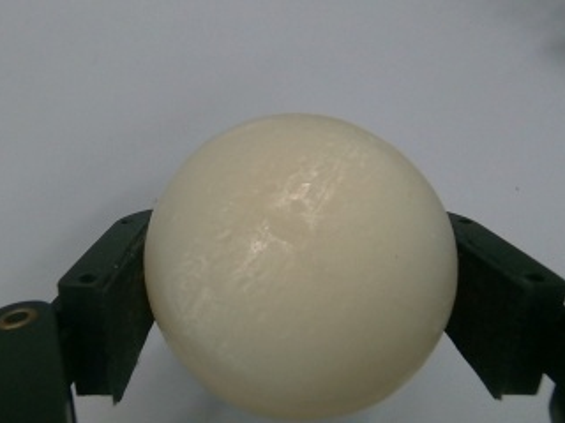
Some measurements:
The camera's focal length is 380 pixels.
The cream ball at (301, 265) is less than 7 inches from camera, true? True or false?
True
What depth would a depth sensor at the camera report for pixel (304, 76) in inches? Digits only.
8.1
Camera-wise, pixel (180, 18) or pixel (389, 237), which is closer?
pixel (389, 237)
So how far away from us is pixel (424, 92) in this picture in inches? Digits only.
8.2
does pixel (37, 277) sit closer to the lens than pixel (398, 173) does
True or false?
False
